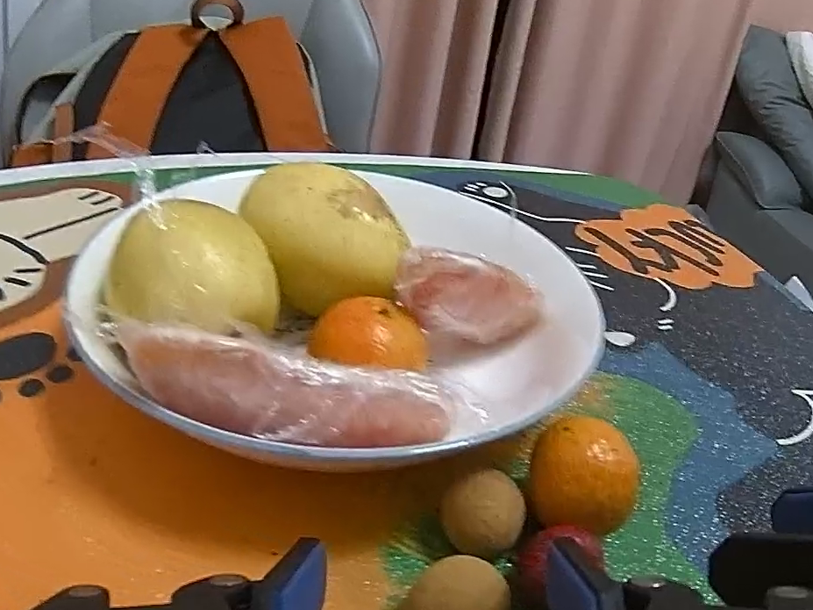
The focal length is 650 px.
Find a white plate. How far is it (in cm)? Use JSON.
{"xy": [438, 217], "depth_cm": 31.3}
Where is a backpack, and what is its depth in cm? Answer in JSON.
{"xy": [190, 86], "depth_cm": 60.3}
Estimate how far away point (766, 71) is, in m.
1.736
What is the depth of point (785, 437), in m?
0.276
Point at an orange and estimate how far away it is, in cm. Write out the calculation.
Position in the image: (585, 470)
Endpoints: (530, 465), (639, 484)
Span in pixels = sqrt((639 - 530)^2 + (484 - 465)^2) = 111 px
Real span: about 3.5 cm
Depth = focal length * real span / span in pixels = 650 * 3.5 / 111 = 20.5 cm
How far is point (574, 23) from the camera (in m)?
1.437
